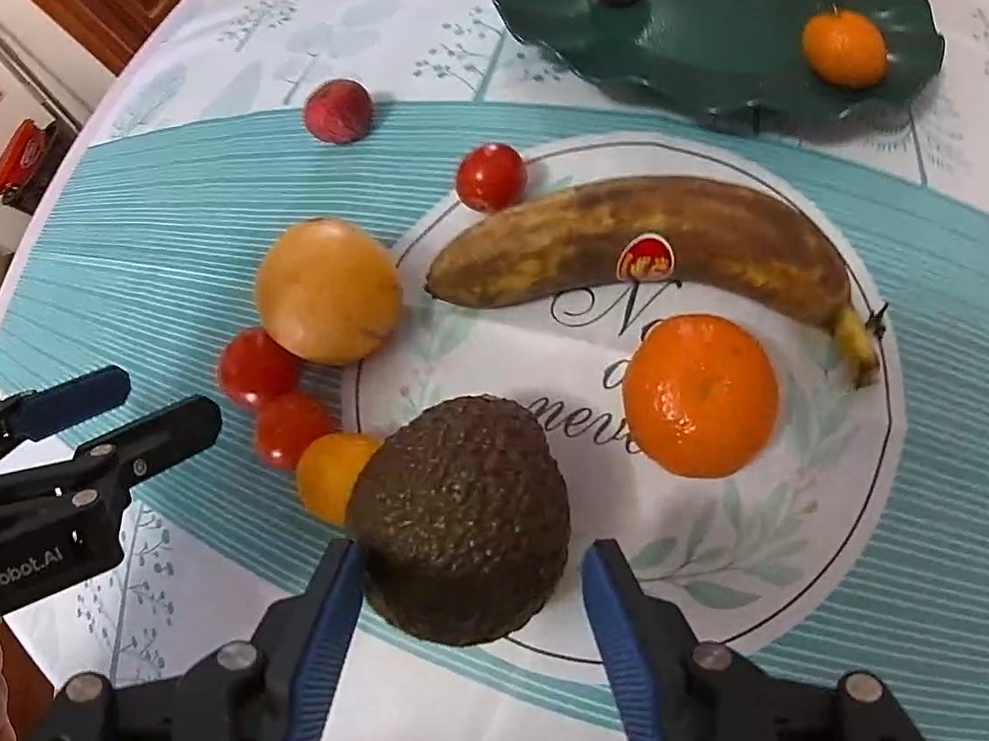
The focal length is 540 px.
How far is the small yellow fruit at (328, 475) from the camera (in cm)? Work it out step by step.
Real size ≈ 3.0 cm
Edge pixels: (310, 514), (348, 433)
Size in pixels = √((348 − 310)² + (514 − 433)²) = 89 px
Distance from the camera = focal length × real size / size in pixels = 540 × 3.0 / 89 = 18.2 cm
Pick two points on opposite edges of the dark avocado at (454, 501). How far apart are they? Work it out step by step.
Real size ≈ 6.1 cm
Edge pixels: (426, 410), (496, 638)
Size in pixels = √((496 − 426)² + (638 − 410)²) = 239 px
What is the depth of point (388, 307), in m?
0.180
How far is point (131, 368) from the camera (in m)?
0.250
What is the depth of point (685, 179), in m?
0.150
